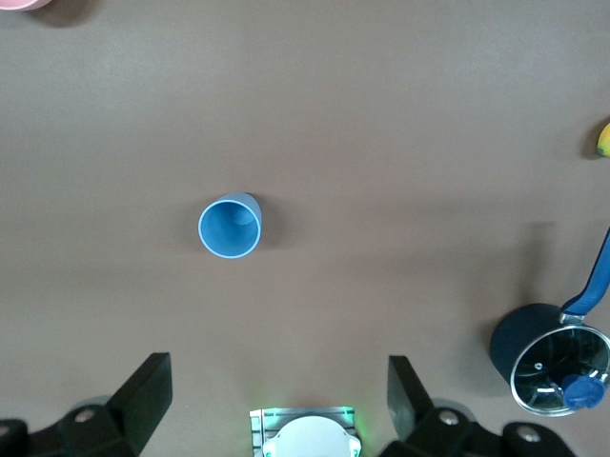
Query: Give the 3D distance separating the spot at 424,416 and the spot at 504,101.
Result: 21.7 in or so.
Query: Estimate how far from the lens the spot at 1,129 is.
Result: Approximately 20.5 in.
Query: Camera-to-spot at 504,101 range?
Result: About 21.0 in.
Query: Where along the depth axis is the spot at 326,319, counting from the camera?
Result: It's roughly 24.9 in from the lens.
Query: Compute the depth of the spot at 177,147 in camera coordinates.
Result: 21.1 in or so.
